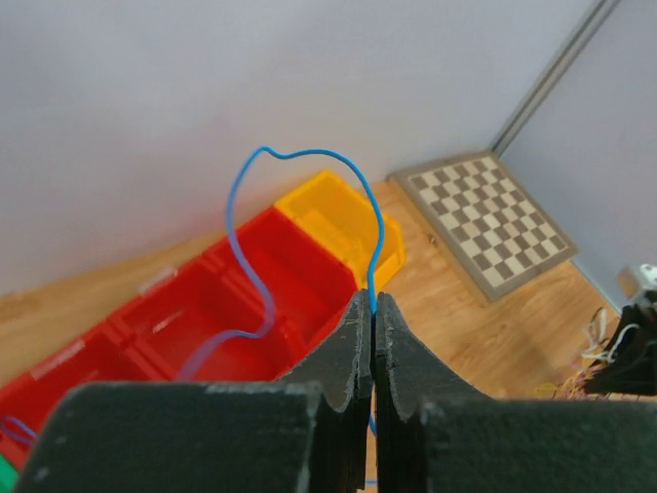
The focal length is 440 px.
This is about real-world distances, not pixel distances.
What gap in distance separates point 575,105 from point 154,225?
0.777m

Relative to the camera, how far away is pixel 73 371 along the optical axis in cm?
44.4

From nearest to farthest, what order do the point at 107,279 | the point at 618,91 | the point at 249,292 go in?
the point at 249,292 → the point at 107,279 → the point at 618,91

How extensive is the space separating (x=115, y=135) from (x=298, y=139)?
223 millimetres

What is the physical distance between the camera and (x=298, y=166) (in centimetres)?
63.6

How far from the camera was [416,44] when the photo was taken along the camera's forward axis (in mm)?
566

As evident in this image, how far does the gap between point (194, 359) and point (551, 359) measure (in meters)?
0.539

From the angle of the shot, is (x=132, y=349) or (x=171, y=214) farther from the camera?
(x=171, y=214)

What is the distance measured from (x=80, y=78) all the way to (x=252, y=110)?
17.2cm

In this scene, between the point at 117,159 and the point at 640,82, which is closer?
the point at 117,159

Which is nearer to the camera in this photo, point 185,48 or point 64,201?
point 185,48

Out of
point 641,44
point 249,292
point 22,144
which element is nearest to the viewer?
point 22,144

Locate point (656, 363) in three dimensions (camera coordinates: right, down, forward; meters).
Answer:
(0.359, 0.128, 0.445)

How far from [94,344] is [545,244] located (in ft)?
2.419

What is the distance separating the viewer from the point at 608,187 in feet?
2.671

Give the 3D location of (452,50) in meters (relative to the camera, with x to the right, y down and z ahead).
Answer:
(0.176, -0.279, 0.617)

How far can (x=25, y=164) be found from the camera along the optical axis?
41.1cm

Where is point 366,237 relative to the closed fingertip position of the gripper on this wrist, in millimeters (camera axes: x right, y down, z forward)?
(45, -32, 534)

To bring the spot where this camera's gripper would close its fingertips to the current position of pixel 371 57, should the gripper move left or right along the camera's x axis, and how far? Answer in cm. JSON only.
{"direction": "right", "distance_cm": 3.7}

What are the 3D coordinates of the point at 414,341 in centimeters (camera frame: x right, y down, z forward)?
(2.0, 2.2, 9.9)

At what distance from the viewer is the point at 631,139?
754mm

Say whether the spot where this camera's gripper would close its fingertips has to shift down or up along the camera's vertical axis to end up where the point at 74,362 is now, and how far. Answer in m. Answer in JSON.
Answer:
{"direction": "down", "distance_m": 0.089}

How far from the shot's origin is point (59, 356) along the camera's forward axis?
422mm

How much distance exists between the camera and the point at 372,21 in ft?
1.621

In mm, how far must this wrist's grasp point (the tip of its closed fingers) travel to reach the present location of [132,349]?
368

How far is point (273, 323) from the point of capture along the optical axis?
1.643ft

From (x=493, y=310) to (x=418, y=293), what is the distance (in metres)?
0.137
